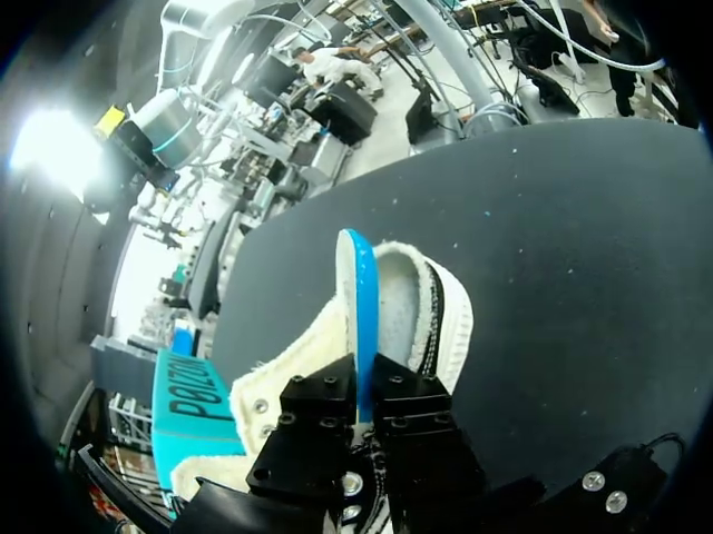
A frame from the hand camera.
The picture puts the shoe located at (429, 317) at a depth of 11.4 centimeters.
The picture puts the blue insole located at (362, 306) at a depth of 10.8 centimeters.
The picture puts the point at (368, 343) at a depth of 10.5 centimeters.
The picture puts the point at (236, 454) at a depth of 21.0 centimeters.
The picture puts the point at (355, 396) at a depth of 9.2 centimeters.
The picture puts the point at (402, 425) at a depth of 6.7 centimeters.
